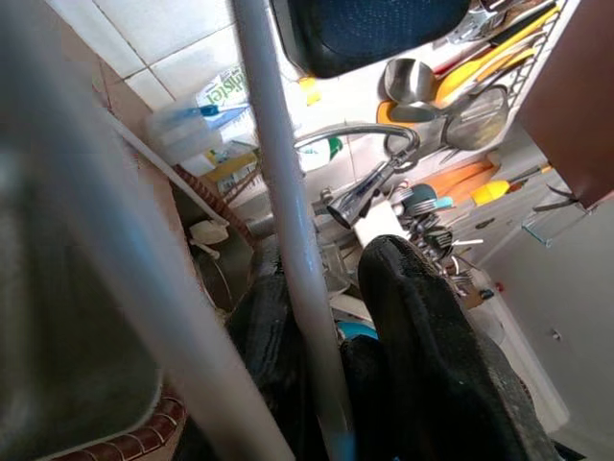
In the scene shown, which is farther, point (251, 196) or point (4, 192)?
point (251, 196)

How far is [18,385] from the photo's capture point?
0.35m

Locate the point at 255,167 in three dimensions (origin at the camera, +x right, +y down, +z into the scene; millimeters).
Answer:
(-100, -117, 712)

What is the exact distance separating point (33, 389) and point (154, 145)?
0.912 ft

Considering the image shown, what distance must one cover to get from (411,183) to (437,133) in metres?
0.20

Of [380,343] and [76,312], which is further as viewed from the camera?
[76,312]

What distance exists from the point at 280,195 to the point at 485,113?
0.92 meters

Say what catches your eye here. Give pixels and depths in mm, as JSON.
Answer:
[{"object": "slim white rod", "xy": [287, 241], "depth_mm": 67}]

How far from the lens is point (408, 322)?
0.07 m

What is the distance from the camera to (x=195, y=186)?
1.963 ft

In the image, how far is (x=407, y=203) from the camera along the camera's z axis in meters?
0.86

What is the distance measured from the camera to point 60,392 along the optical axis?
34.5cm

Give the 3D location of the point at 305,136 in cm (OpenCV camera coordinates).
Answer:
(-0.8, -17.6, 72.1)

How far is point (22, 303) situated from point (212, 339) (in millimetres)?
406

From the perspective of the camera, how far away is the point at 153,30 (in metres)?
0.44

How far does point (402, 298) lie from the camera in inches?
2.76

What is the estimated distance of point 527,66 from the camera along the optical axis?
800 mm

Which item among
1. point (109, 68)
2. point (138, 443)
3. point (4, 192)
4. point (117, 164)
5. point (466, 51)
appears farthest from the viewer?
point (466, 51)
